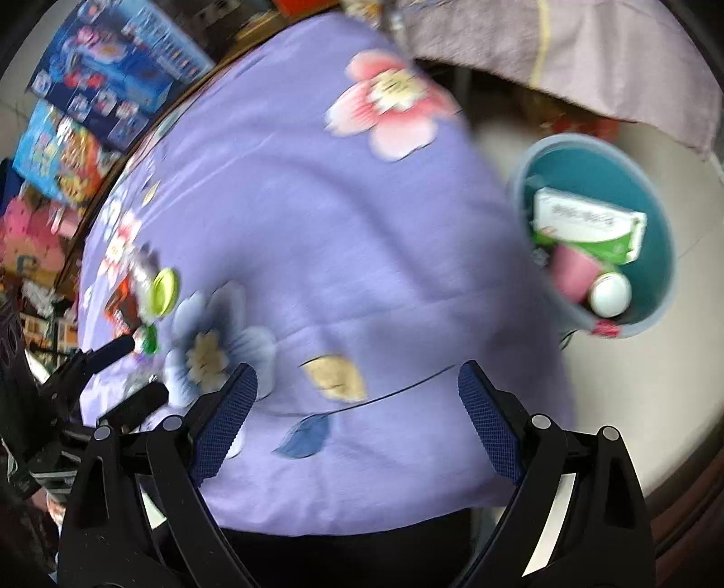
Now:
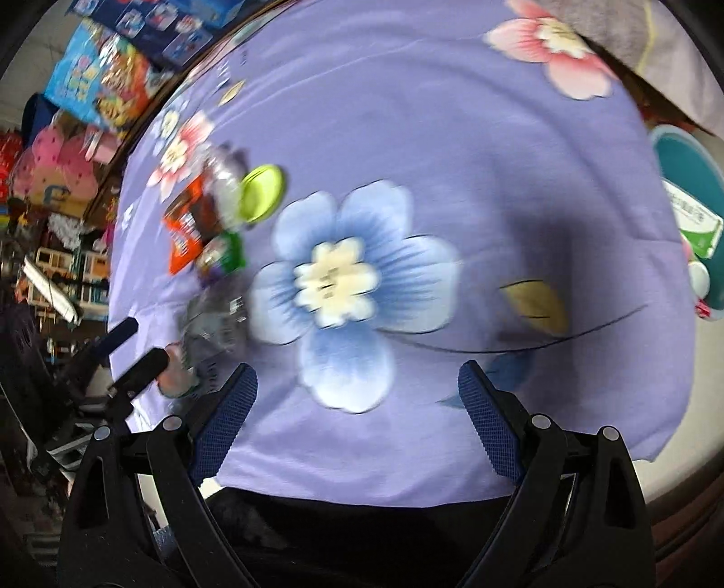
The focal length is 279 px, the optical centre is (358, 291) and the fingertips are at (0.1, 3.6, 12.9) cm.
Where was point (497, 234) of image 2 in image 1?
[301, 318]
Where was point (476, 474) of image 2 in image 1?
[313, 508]
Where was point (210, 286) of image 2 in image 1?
[138, 364]
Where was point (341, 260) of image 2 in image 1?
[210, 346]
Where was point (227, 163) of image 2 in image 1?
[143, 267]
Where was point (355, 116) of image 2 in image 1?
[223, 219]
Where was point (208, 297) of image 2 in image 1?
[138, 372]
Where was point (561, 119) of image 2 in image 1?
[373, 189]
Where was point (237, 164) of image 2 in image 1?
[150, 267]
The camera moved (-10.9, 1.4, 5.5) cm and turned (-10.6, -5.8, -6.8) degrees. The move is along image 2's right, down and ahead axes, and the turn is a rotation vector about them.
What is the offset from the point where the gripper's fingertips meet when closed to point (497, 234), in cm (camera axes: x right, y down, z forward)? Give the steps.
Same point in image 1: (301, 318)
Lens distortion: too large to triangulate
Estimated depth ≈ 15.5 cm
Right of the camera ≈ 8.7 cm
Down from the camera ≈ -3.6 cm
From the fingertips = (right, down, depth) - fingertips = (8.7, -3.6, 15.5) - (0.1, 3.6, 12.9) = (8.6, -7.2, 2.6) cm
Is that point where the fingertips would close? no
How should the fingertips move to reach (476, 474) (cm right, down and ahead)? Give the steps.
Same point in image 1: (313, 508)
Lens distortion: too large to triangulate
Estimated depth ≈ 13.7 cm
Right of the camera ≈ 7.5 cm
Down from the camera ≈ 11.6 cm
From the fingertips = (right, down, depth) - fingertips = (7.5, 11.6, 13.7) - (0.1, 3.6, 12.9) = (7.4, 8.0, 0.8) cm
Is that point where the fingertips would close? no
